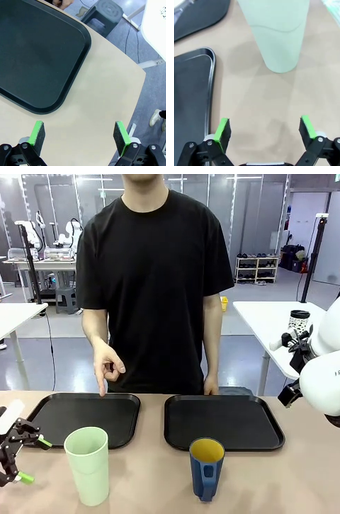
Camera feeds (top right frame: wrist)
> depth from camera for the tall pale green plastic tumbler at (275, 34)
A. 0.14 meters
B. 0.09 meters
A.
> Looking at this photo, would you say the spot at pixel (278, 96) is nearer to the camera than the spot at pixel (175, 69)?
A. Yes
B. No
A.
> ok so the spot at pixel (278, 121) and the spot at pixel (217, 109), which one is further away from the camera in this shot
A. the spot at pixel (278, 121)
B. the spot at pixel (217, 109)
B.
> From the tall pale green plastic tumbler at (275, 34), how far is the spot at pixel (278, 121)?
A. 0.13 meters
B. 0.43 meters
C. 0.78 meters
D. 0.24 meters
A.
